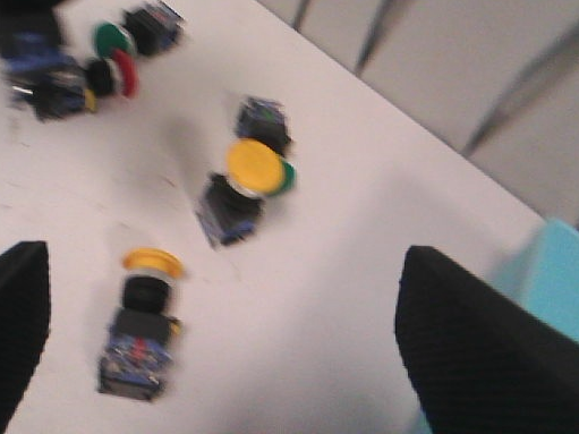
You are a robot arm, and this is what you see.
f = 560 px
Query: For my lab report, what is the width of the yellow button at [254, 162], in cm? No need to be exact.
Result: 4cm.
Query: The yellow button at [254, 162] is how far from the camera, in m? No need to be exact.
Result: 0.35m.
